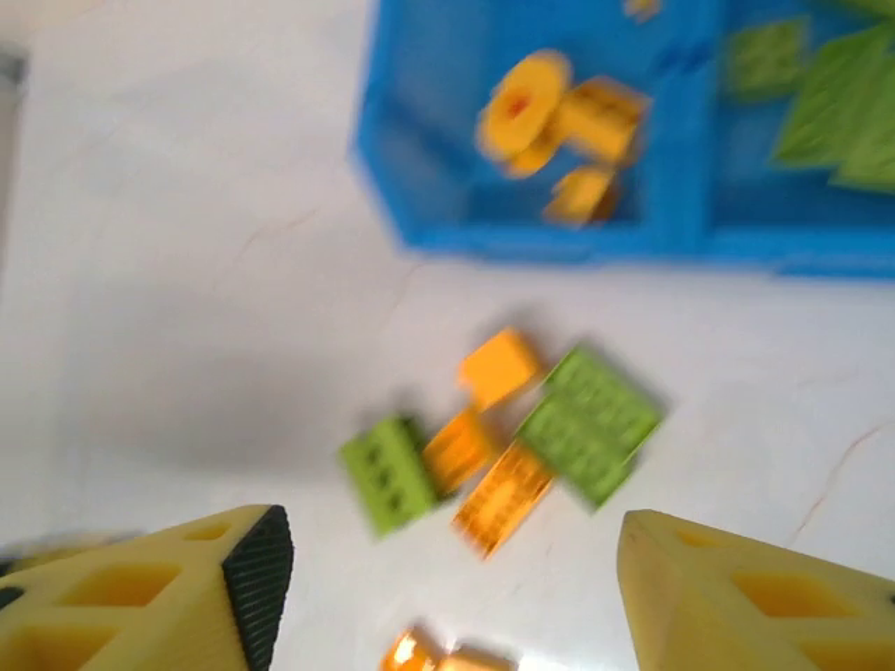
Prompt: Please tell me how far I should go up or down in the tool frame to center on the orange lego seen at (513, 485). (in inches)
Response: Down: 5.8 inches

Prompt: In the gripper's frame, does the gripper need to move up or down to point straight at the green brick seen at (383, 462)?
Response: Down

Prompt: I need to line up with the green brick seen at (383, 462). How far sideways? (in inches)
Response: Left: 1.6 inches

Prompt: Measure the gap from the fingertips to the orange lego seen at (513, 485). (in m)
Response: 0.232 meters

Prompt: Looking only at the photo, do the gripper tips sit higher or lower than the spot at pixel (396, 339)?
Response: Lower

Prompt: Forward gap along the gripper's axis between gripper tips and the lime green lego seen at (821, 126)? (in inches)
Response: 8.7 inches

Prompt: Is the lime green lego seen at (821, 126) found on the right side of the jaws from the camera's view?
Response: Yes

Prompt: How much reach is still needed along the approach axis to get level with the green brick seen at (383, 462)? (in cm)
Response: 20.1 centimeters

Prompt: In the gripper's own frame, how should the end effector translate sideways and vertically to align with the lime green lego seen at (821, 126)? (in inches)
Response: Right: 7.2 inches / up: 1.7 inches

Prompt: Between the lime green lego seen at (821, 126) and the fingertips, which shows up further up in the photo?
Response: The lime green lego seen at (821, 126)

